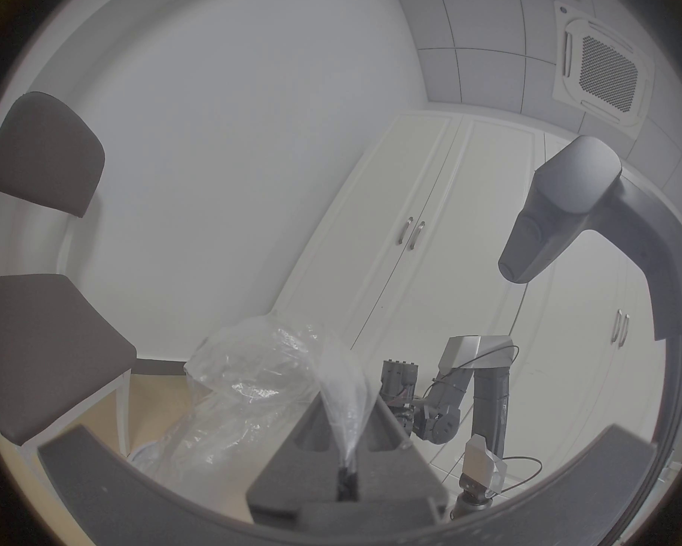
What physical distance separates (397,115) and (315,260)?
0.895 m

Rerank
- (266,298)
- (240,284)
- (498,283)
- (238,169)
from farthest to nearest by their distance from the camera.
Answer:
(266,298) → (240,284) → (238,169) → (498,283)

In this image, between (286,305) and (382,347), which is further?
(286,305)

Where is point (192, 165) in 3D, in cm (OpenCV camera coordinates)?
(-51.2, -37.1, 51.8)

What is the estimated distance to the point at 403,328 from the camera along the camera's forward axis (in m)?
0.552

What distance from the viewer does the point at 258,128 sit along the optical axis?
63.0cm

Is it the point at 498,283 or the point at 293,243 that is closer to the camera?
the point at 498,283

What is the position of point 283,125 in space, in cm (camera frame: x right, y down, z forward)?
(-25.1, -63.5, 69.8)

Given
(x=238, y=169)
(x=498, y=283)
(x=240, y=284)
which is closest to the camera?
(x=498, y=283)

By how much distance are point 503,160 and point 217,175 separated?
108.2 cm

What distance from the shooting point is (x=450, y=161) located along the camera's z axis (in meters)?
0.635

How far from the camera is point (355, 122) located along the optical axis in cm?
99.1

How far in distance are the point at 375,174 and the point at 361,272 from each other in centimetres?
44.9

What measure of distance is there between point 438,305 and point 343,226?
0.465 metres

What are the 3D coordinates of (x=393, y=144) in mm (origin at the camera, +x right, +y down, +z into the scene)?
(243, -606, 794)

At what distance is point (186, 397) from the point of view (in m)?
0.623

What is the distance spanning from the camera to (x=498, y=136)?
0.563 m

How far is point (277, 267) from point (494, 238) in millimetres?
971

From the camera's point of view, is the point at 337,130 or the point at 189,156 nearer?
the point at 189,156

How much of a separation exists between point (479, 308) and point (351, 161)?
1082 mm

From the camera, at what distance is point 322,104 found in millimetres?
774

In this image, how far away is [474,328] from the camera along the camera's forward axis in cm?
45.6

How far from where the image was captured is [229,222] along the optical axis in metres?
0.718
